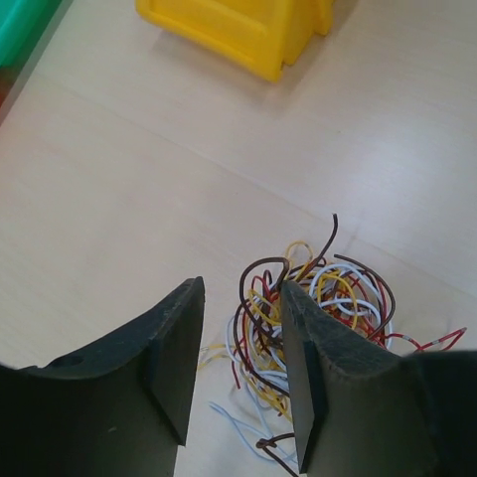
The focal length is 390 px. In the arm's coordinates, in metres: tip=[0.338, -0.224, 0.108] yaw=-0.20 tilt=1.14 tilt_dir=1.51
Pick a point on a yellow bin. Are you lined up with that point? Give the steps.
Yellow bin: at (260, 34)
Where the gripper would land, going straight down: (289, 304)
Offset right in the image ≈ -0.004 m
Offset up in the image ≈ 0.153 m
Image right, in the arm's axes = (cos(yaw), sin(yaw)) = (cos(-0.20), sin(-0.20)) = (0.980, -0.199)
Image up, in the arm's axes = (-sin(yaw), cos(yaw)) = (0.199, 0.980)
Move = offset right × image right + offset up × image up = -0.004 × (0.980, -0.199) + 0.153 × (0.199, 0.980) = (0.027, 0.151) m
Target = tip + move = (0.338, -0.224) + (0.027, 0.151) = (0.365, -0.073) m
Length of the move = √(0.027² + 0.151²) = 0.153 m
Lined up (within 0.02 m)? 0.153 ≥ 0.02, so no
